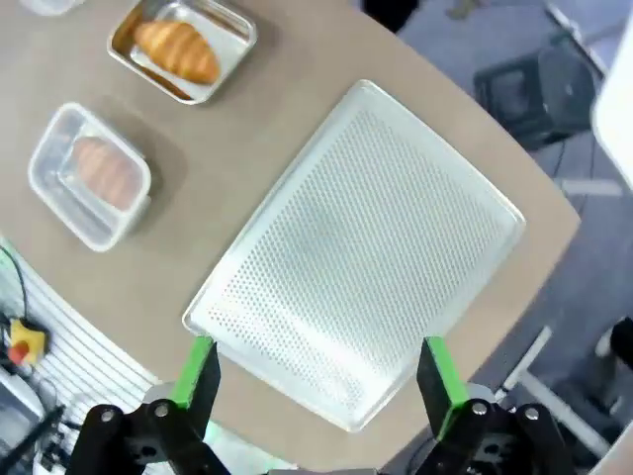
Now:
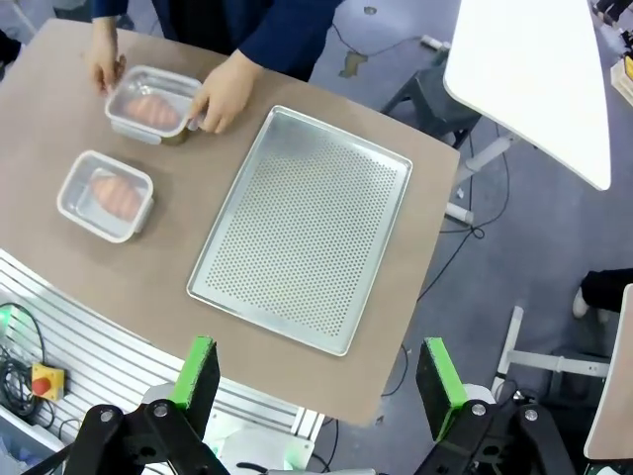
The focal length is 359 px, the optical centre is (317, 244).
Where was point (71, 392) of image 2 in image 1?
[52, 353]
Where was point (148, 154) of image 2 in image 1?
[157, 114]
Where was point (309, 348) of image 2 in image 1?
[317, 414]
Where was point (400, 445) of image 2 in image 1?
hidden
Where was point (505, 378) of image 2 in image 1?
[508, 393]
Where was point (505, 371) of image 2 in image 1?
[510, 388]
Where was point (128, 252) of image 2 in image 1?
[116, 251]
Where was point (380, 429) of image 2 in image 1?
hidden
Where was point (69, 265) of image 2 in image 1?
[46, 242]
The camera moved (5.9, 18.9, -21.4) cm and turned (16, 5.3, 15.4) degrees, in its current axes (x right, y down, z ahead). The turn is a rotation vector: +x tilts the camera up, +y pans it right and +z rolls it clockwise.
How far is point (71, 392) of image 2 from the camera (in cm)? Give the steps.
Same point in image 1: (52, 353)
Lens distortion: too large to triangulate
Depth: about 66.7 cm
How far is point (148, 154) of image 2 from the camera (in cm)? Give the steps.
Same point in image 1: (157, 114)
Lens distortion: too large to triangulate
Depth: about 64.7 cm
